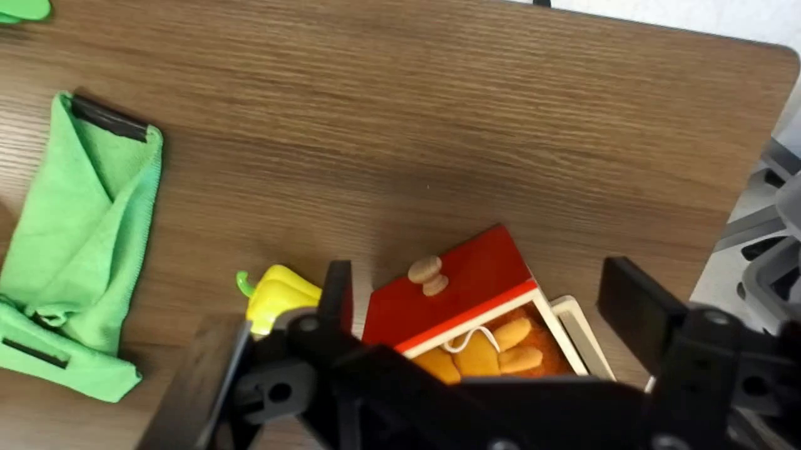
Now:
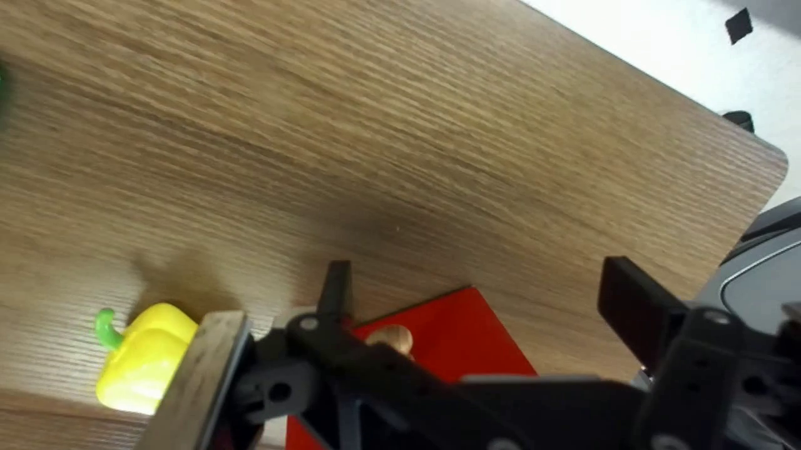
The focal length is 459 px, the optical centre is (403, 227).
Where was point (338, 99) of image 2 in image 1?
[359, 100]
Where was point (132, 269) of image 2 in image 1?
[256, 245]
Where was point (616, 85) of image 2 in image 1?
[582, 32]
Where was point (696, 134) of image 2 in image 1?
[679, 53]
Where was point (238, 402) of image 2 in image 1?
on the gripper
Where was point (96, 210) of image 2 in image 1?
[227, 209]
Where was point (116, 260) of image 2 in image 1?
[246, 241]
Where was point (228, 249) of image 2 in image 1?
[312, 222]
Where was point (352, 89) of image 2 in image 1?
[367, 91]
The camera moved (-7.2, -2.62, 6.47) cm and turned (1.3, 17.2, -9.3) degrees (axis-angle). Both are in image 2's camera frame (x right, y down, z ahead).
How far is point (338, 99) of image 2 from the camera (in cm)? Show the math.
In image 1: (359, 100)
Lens distortion: small
Corrected for the turn = (359, 100) rotated by (-1.3, -17.2, 9.3) degrees = (235, 85)
Parallax in x = 235 - 338 = -103 px
Pixels from centre = 235 - 403 = -168 px
Depth = (focal length * move right - pixels from centre * move ahead) / parallax = (459 * (-7.2) - (-168) * 6.47) / (-103) = (-3304.8 - (-1086.96)) / (-103) = -2217.84 / (-103) = 21.5 cm
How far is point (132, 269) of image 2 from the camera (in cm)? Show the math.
In image 1: (256, 245)
Lens distortion: small
Corrected for the turn = (256, 245) rotated by (-1.3, -17.2, 9.3) degrees = (80, 219)
Parallax in x = 80 - 132 = -52 px
Pixels from centre = 80 - 403 = -323 px
Depth = (focal length * move right - pixels from centre * move ahead) / parallax = (459 * (-7.2) - (-323) * 6.47) / (-52) = (-3304.8 - (-2089.81)) / (-52) = -1214.99 / (-52) = 23.4 cm
